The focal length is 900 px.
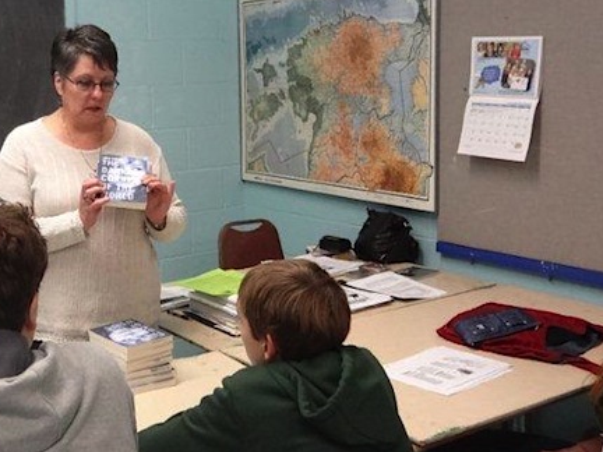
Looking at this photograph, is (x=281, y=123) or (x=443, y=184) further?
(x=281, y=123)

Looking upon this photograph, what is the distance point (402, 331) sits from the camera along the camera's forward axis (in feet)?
9.03

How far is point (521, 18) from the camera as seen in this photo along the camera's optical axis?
3.11m

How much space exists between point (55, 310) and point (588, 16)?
1879 millimetres

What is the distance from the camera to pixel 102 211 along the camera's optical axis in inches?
99.5

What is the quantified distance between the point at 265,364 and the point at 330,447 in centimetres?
19

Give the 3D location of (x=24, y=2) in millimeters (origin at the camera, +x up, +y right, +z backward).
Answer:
(942, -1164, -3733)

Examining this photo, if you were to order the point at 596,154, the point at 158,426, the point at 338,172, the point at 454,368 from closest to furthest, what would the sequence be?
the point at 158,426 → the point at 454,368 → the point at 596,154 → the point at 338,172

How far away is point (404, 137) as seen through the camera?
361 cm

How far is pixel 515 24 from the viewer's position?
10.3 ft

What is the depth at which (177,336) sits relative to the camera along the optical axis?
9.04 feet

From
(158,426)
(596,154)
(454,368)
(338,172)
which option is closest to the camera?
(158,426)

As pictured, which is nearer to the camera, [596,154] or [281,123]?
[596,154]

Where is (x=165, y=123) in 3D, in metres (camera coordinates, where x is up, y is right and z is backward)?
(0.49, -0.65, -4.28)

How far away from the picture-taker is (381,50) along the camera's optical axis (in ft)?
12.0

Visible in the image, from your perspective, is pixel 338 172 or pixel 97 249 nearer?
pixel 97 249

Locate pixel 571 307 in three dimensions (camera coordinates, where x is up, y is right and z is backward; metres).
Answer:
(-0.27, 0.87, -2.99)

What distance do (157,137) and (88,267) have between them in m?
1.84

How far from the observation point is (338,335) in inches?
66.5

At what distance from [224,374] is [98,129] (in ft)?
2.67

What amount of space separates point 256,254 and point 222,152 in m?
1.03

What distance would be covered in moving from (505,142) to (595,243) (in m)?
0.46

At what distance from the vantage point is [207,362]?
2.46 meters
